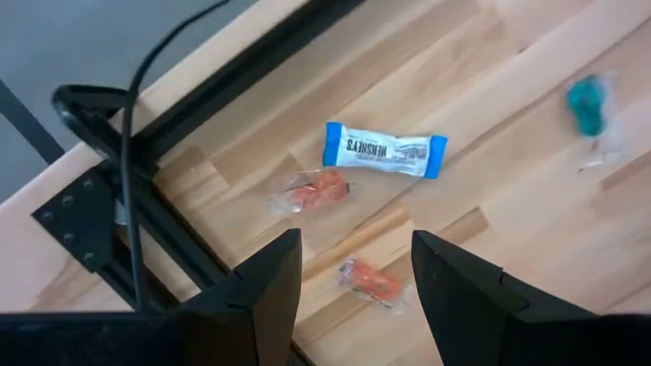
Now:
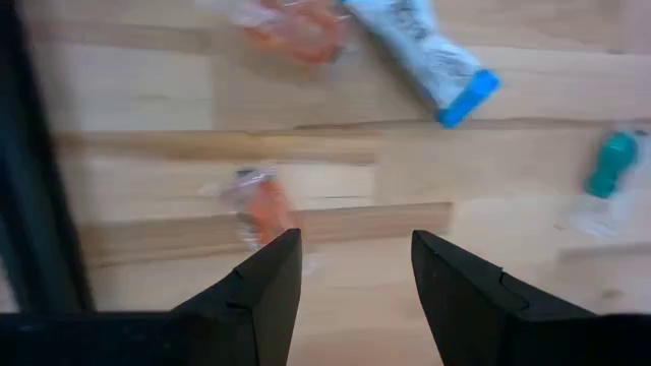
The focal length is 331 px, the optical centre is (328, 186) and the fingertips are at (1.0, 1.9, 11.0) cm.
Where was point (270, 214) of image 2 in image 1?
[369, 279]
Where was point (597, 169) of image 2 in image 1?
[578, 117]
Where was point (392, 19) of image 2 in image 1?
[363, 157]
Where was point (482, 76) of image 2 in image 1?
[435, 139]
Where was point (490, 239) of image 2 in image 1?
[527, 210]
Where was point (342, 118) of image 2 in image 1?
[373, 210]
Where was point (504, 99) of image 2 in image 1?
[462, 133]
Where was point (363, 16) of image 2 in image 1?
[348, 165]
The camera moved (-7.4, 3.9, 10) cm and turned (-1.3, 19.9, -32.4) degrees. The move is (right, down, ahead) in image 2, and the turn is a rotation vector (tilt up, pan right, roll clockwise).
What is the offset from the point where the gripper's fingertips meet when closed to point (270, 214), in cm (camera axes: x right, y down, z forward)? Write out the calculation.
Same point in image 1: (369, 279)
Lens distortion: small
Corrected for the turn = (369, 279) rotated by (1.3, -19.9, 32.4) degrees = (202, 250)
Disparity in x = 202 - 270 = -68 px
Pixels from centre = 202 - 328 = -126 px
Depth = (focal length * move right - pixels from centre * move ahead) / disparity = (331 * (-7.4) - (-126) * 10) / (-68) = (-2449.4 - (-1260)) / (-68) = -1189.4 / (-68) = 17.5 cm
Right of the camera = (x - centre x) * depth / focal length = (270 - 328) * 17.5 / 331 = -3.1 cm
Down from the camera = (y - centre y) * depth / focal length = (214 - 186) * 17.5 / 331 = 1.5 cm
From the fingertips = (right, down, depth) - fingertips = (-3.1, 1.5, 17.5) - (1.0, 1.9, 11.0) = (-4.1, -0.4, 6.5) cm
Would closing now pinch that exact spot? no
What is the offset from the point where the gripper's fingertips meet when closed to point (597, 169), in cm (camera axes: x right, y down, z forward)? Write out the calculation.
Same point in image 1: (578, 117)
Lens distortion: small
Corrected for the turn = (578, 117) rotated by (1.3, -19.9, 32.4) degrees = (435, 214)
Disparity in x = 435 - 597 = -162 px
Pixels from centre = 435 - 328 = 107 px
Depth = (focal length * move right - pixels from centre * move ahead) / disparity = (331 * (-7.4) - 107 * 10) / (-162) = (-2449.4 - 1070) / (-162) = -3519.4 / (-162) = 21.7 cm
Right of the camera ~ 17.9 cm
Down from the camera ~ -1.1 cm
From the fingertips = (right, down, depth) - fingertips = (17.9, -1.1, 21.7) - (1.0, 1.9, 11.0) = (16.9, -3.0, 10.7) cm
Would closing now pinch that exact spot? no
